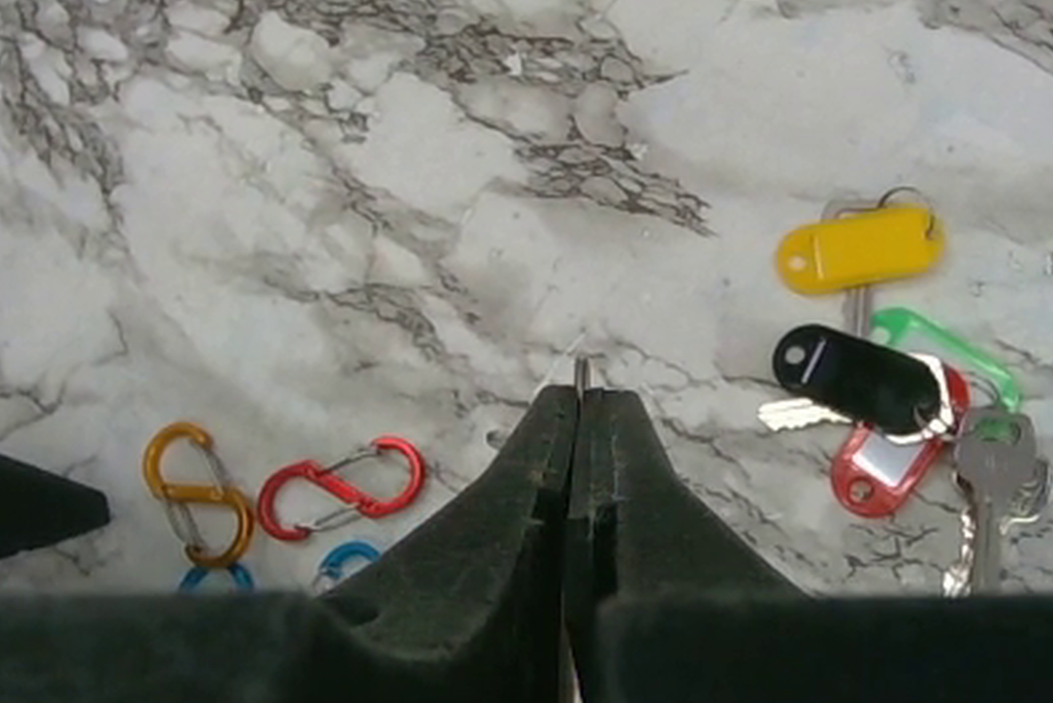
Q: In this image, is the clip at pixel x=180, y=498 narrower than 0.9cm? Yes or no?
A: No.
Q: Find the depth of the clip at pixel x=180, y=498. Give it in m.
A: Approximately 0.317m.
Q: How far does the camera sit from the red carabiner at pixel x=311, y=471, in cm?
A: Approximately 31.3cm.
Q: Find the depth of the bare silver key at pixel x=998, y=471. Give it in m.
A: Approximately 0.280m.
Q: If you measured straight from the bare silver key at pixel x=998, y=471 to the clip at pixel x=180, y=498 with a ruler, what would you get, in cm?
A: Approximately 23.8cm.
